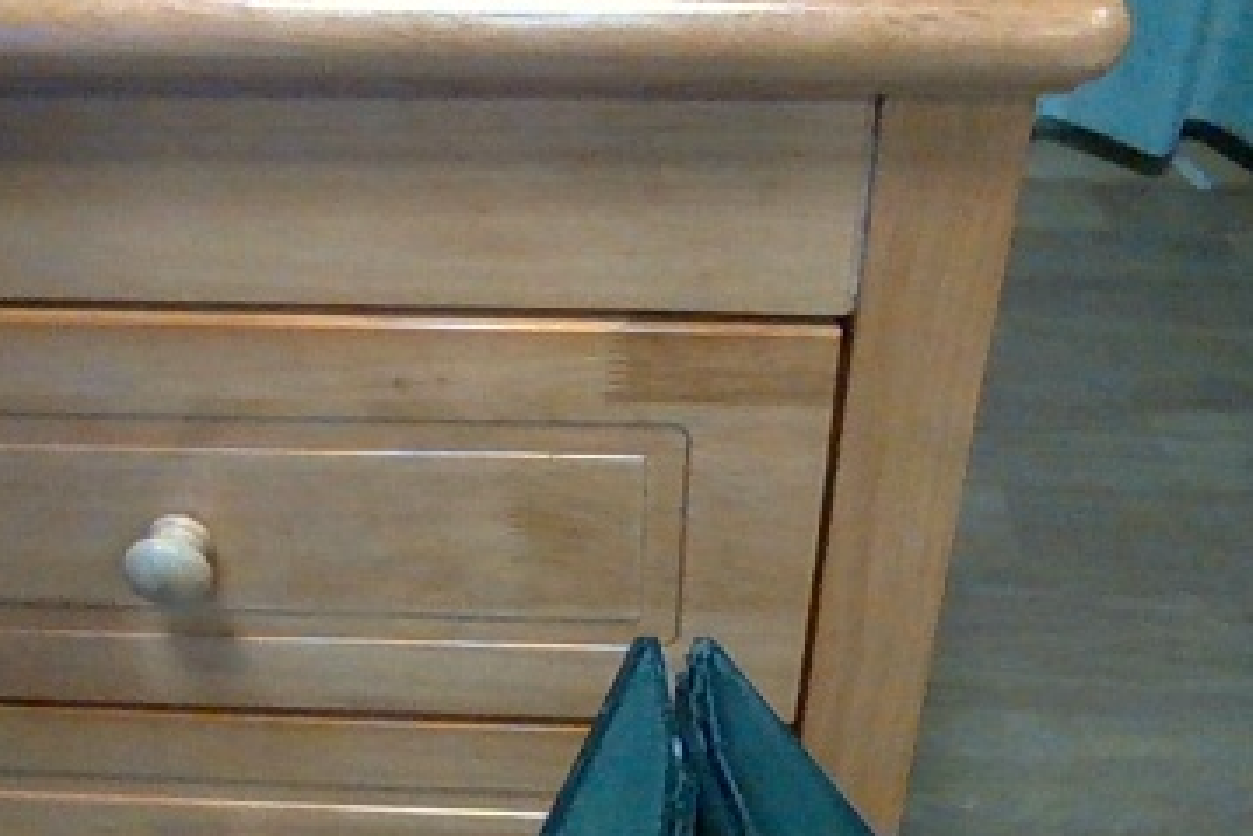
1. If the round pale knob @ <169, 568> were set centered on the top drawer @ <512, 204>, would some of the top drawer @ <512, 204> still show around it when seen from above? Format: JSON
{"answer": "yes"}
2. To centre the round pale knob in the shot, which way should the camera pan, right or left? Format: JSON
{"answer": "left"}
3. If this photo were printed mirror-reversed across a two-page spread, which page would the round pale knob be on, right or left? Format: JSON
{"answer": "right"}
